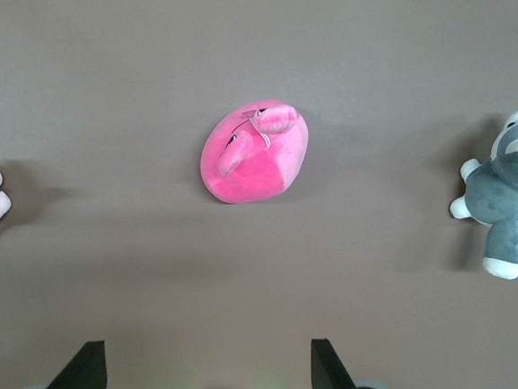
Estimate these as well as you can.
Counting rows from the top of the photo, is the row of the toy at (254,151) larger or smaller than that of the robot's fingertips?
Smaller

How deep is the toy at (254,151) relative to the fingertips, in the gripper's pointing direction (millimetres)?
Around 332 mm

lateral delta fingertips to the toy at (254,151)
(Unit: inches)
Right: 1.8 in

